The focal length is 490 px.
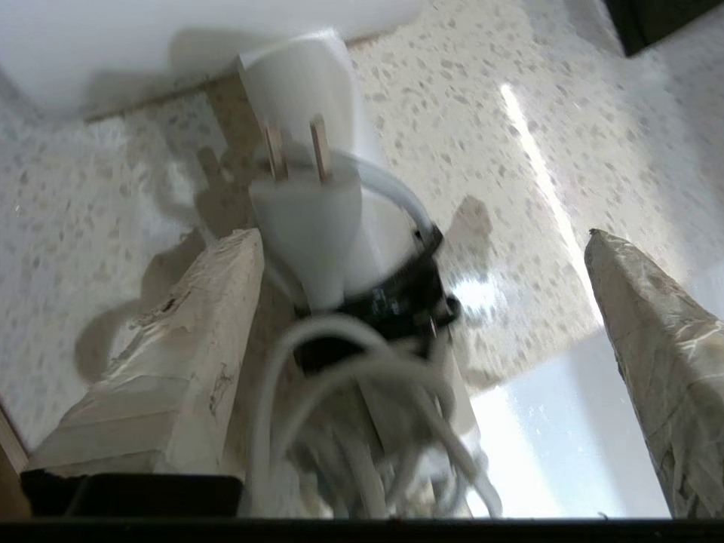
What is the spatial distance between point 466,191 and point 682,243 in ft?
0.40

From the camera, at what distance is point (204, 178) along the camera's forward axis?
21.6 centimetres

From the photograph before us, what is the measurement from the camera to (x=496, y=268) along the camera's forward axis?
0.23m

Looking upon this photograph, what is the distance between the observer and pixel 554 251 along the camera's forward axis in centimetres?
23.7

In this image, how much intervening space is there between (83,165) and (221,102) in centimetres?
6.2

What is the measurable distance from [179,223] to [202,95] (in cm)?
5.5

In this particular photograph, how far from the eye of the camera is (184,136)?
8.50 inches

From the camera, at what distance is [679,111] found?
0.25m

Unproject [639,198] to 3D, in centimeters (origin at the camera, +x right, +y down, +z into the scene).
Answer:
(14.4, -3.8, 24.6)

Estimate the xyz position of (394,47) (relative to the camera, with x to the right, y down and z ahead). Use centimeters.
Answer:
(1.5, -10.4, 22.7)

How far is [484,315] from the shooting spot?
0.23 metres

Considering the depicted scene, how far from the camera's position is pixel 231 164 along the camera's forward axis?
0.718 feet

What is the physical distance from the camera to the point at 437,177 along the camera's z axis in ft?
0.75

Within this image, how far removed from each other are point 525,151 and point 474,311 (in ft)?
0.27

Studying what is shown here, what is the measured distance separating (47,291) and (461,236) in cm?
17.6

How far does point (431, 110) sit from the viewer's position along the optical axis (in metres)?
0.23

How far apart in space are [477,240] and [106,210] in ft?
0.53

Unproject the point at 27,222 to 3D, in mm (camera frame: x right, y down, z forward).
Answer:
(-133, -20, 202)
